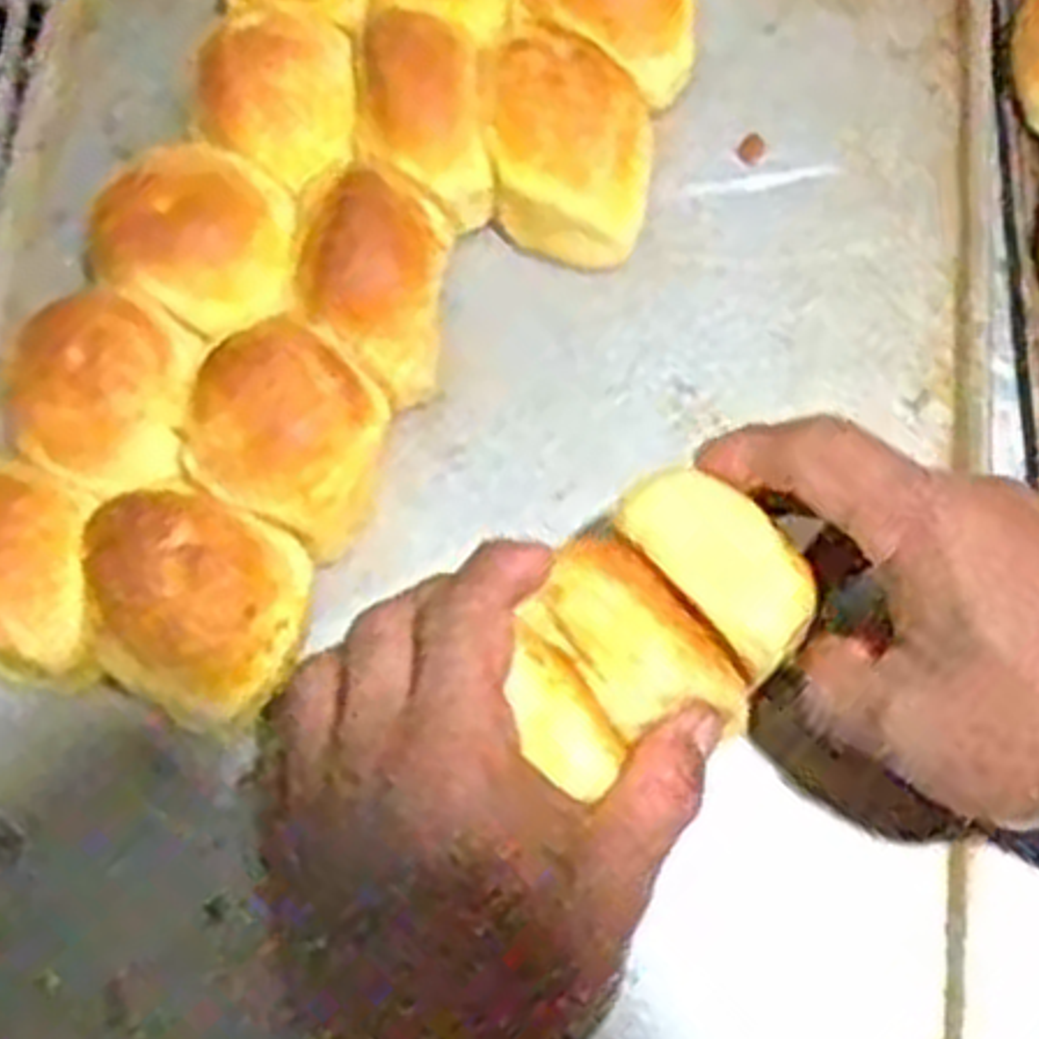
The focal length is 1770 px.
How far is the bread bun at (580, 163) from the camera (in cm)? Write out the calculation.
Edge pixels: (572, 35), (572, 268)
Real size ≈ 7.6 cm
Apparent size = 268 - 35 = 233 px
Depth = focal length × real size / apparent size = 1770 × 7.6 / 233 = 57.7 cm
